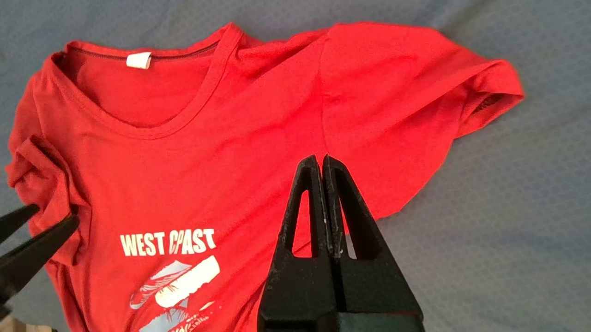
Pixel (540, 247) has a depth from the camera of 24 centimetres.
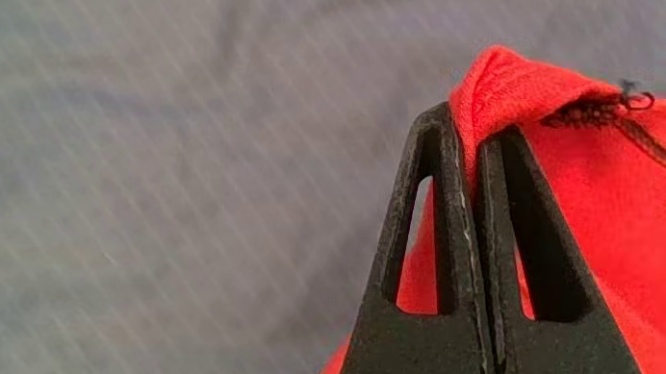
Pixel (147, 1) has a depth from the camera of 20 centimetres.
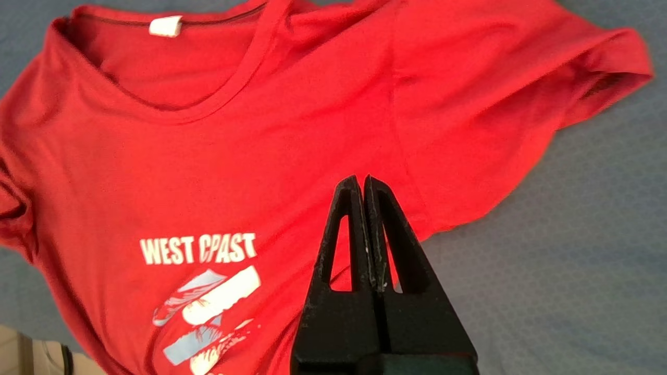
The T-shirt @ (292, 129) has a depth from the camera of 28 centimetres.
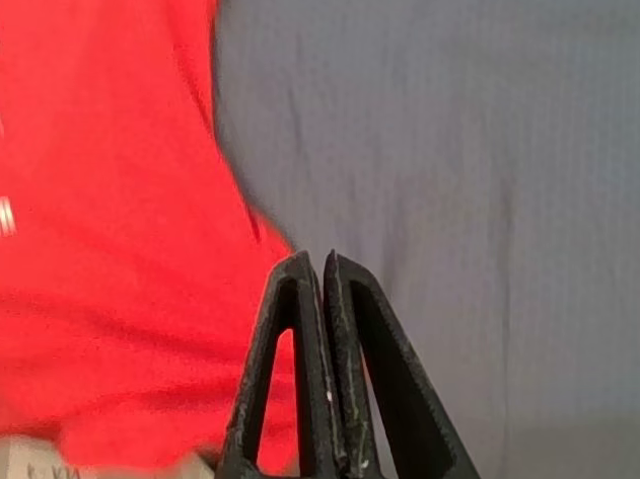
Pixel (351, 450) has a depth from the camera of 9 centimetres.
